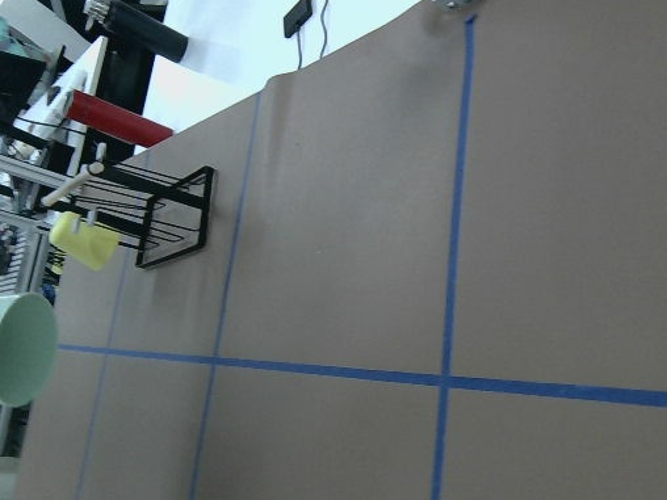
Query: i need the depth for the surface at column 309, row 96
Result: Its depth is about 797 mm.
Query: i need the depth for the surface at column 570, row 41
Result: Its depth is about 497 mm.
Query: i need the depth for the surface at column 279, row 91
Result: Its depth is about 863 mm.
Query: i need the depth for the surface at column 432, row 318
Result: Its depth is about 538 mm.
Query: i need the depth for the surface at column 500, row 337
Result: Its depth is about 477 mm.
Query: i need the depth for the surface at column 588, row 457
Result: Its depth is about 399 mm.
